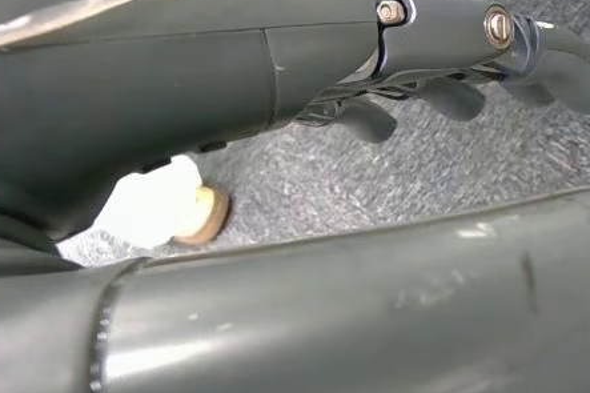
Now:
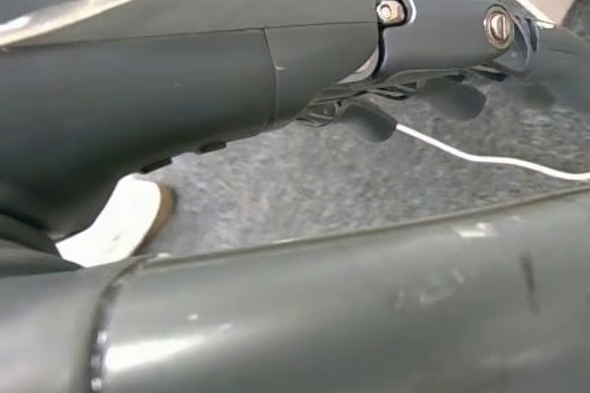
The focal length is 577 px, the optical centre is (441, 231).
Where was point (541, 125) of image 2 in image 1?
out of view
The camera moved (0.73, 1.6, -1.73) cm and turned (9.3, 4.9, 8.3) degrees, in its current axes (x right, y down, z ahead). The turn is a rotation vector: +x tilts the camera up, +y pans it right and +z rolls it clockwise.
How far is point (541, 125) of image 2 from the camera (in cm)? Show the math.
Same point in image 1: out of view, so can't triangulate
Depth ~ 65.7 cm
